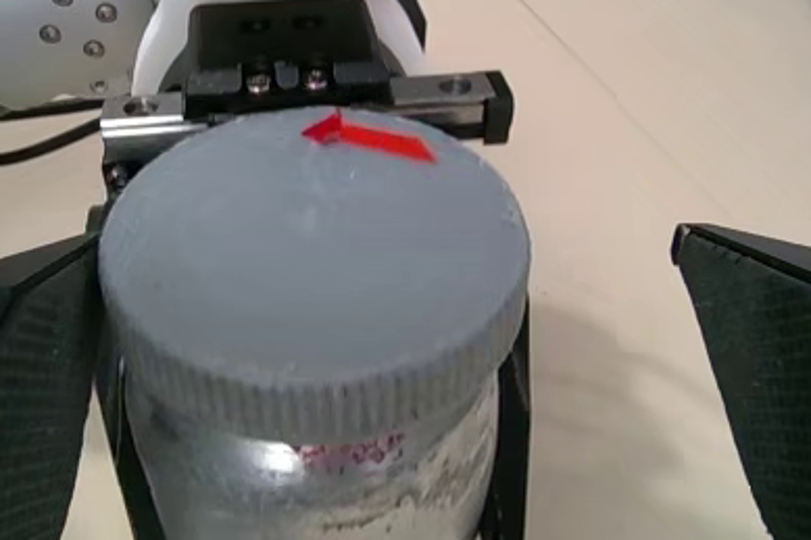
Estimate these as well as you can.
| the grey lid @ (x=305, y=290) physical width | 0.045 m |
